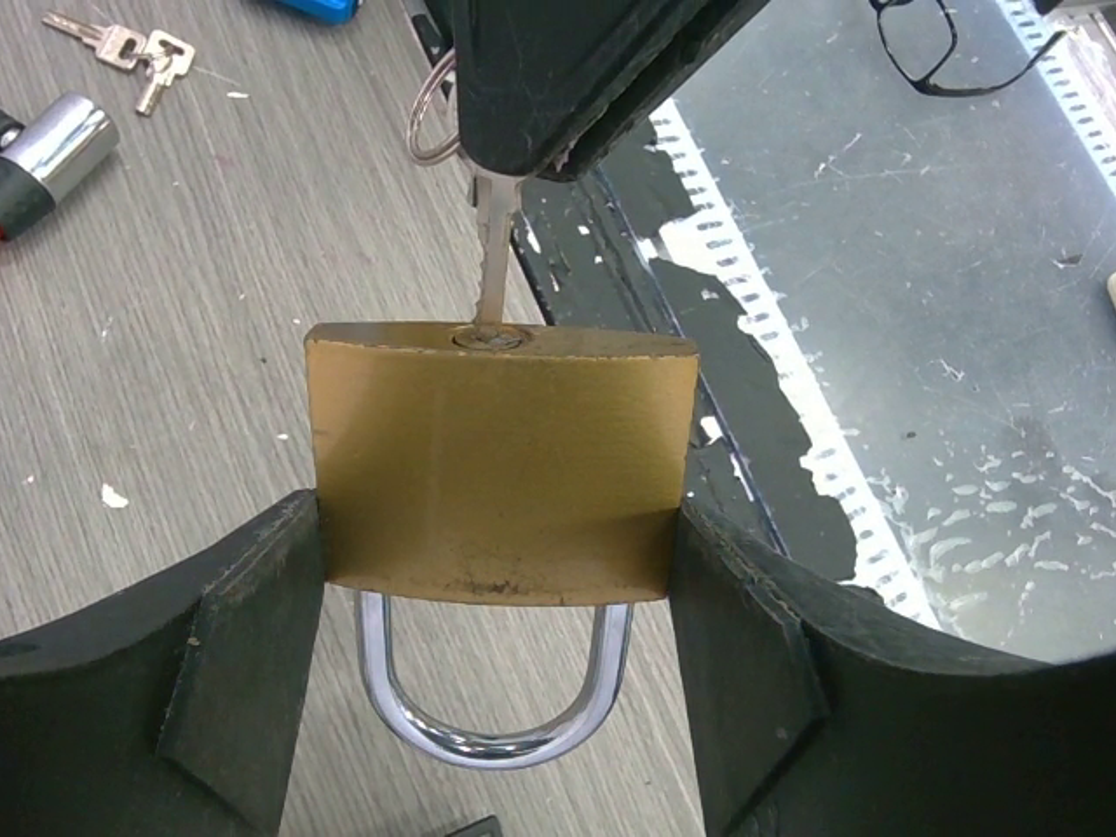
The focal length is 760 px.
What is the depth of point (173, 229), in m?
0.304
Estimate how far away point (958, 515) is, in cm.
38.9
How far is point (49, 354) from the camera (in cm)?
27.4
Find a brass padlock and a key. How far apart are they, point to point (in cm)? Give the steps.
Brass padlock: pixel (503, 431), depth ≈ 12.6 cm
Key: pixel (117, 44), depth ≈ 31.7 cm
Gap in the image plane ≈ 23.0 cm
Depth gap = 31.7 - 12.6 = 19.1 cm
Total distance = √(gap in the image plane² + depth gap²) = √(23.0² + 19.1²) = 29.9 cm
